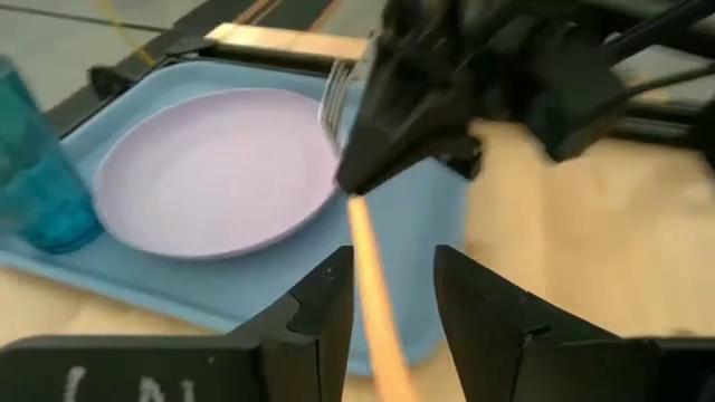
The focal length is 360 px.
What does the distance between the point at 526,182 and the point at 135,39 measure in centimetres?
306.3

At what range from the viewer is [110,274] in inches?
12.46

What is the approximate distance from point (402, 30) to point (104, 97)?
492 mm

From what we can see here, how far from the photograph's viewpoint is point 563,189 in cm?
38.3

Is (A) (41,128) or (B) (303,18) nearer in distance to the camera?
(A) (41,128)

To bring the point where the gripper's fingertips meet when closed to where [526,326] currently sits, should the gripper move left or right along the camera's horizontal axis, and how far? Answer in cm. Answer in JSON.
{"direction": "right", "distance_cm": 1.8}

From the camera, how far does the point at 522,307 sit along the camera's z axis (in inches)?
2.64

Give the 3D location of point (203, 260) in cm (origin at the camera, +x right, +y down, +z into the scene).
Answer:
(-14.1, 5.1, 32.4)

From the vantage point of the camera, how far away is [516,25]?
0.573 ft

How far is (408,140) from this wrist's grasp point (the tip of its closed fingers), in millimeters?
91

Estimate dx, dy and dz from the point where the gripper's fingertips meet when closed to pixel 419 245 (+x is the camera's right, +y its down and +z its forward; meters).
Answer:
(0.044, 0.019, 0.223)

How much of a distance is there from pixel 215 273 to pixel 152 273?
0.184 feet

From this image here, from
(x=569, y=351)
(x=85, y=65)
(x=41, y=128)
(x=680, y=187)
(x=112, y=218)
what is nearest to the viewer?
(x=569, y=351)

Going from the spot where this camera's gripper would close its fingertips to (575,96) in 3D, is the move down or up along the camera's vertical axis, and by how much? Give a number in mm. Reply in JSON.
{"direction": "up", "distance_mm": 68}

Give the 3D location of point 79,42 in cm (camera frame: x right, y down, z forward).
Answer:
(-198.9, -114.3, 253.5)

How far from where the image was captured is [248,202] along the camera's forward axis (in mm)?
362

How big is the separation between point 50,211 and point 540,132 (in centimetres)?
37.7

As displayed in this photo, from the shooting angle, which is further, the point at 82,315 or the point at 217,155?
the point at 217,155

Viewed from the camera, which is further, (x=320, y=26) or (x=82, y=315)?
(x=320, y=26)

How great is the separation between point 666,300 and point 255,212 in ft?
1.209

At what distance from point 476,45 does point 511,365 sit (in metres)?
0.152

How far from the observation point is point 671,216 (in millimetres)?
358

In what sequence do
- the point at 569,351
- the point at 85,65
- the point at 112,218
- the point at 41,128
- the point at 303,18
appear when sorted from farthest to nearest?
the point at 303,18 > the point at 85,65 > the point at 112,218 > the point at 41,128 > the point at 569,351

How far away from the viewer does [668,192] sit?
0.380 metres

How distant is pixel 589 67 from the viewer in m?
0.168

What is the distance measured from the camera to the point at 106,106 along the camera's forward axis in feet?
1.470

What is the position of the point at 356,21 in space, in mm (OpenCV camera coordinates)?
(-28, -1423, 2808)
